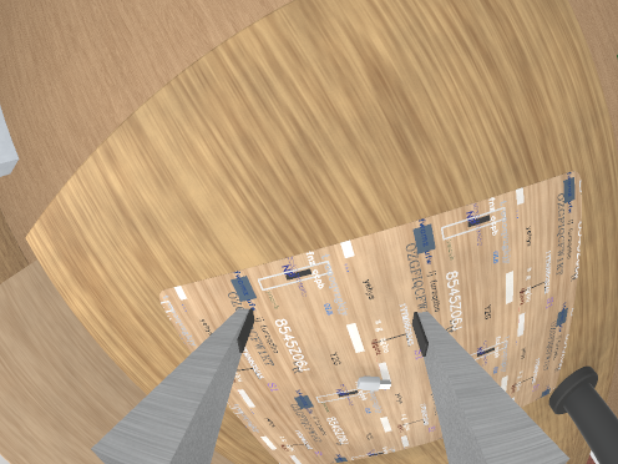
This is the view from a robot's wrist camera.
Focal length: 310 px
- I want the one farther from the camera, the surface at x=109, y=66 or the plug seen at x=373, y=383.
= surface at x=109, y=66
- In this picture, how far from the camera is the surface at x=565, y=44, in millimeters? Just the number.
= 165
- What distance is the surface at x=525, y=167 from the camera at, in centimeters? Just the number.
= 20.8
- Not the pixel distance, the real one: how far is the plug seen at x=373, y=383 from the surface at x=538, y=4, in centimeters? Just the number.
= 38.7
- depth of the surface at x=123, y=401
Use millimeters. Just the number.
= 483
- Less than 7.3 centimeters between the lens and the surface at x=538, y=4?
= No
